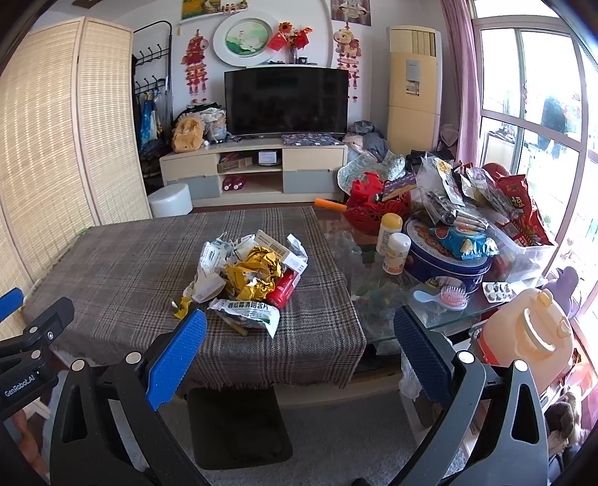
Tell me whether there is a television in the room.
Yes, there is.
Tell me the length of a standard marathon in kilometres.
About 42.2 kilometres.
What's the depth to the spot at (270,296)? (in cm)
39.3
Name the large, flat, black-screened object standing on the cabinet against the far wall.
A television.
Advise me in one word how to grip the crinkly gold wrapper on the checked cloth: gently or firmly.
Gently
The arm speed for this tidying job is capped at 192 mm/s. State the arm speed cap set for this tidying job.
The arm speed is capped at 192 mm/s.
